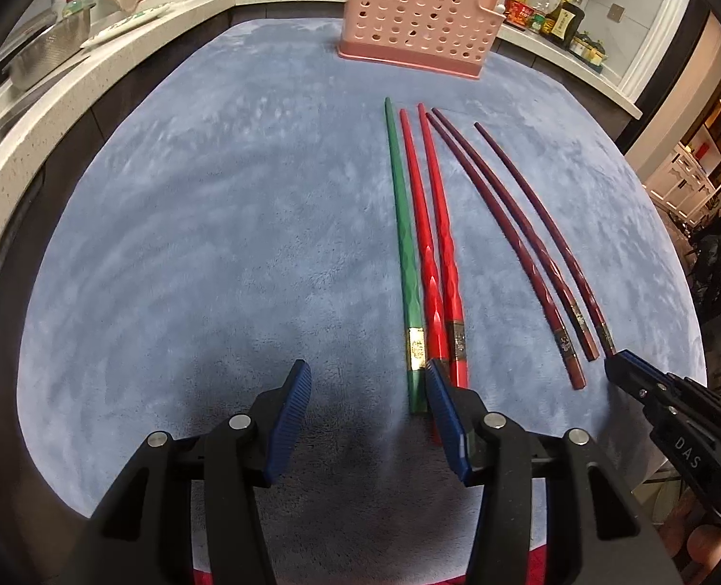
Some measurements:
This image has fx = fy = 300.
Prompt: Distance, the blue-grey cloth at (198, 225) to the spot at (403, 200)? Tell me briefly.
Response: Best guess: 4.7 inches.

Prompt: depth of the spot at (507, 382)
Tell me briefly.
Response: Looks like 5.2 inches.

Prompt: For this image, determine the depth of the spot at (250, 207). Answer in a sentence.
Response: I'd say 6.0 inches.

